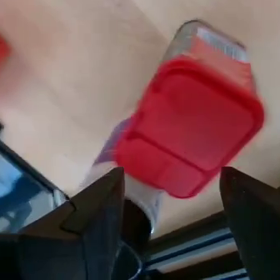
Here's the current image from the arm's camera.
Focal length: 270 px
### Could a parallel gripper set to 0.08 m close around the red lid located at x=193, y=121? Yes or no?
Yes.

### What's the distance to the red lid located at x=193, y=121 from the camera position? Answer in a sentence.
I'd say 0.109 m.

